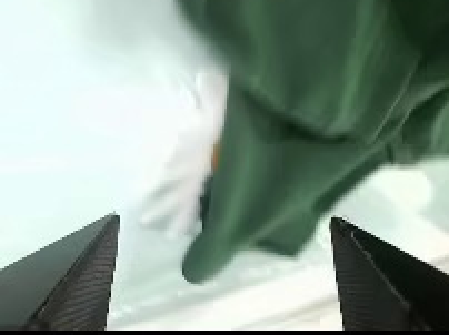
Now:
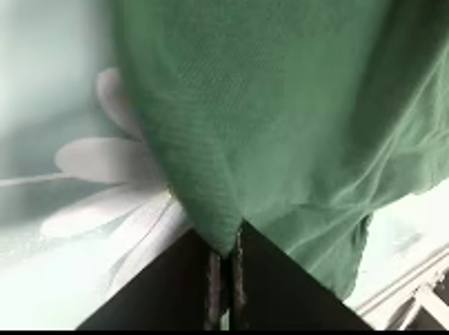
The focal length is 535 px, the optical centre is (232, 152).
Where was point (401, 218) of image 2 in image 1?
[439, 192]
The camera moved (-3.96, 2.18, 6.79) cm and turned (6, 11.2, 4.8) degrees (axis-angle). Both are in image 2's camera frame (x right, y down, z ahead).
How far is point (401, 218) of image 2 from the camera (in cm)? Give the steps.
Same point in image 1: (439, 192)
Lens distortion: small
Corrected for the turn = (439, 192) rotated by (-6, -11.2, -4.8) degrees = (332, 233)
Disparity in x = 332 − 401 = -69 px
Pixels from centre = 332 − 232 = 100 px
Depth = (focal length × move right − pixels from centre × move ahead) / disparity = (535 × (-3.96) − 100 × 6.79) / (-69) = (-2118.6 − 679) / (-69) = -2797.6 / (-69) = 40.5 cm
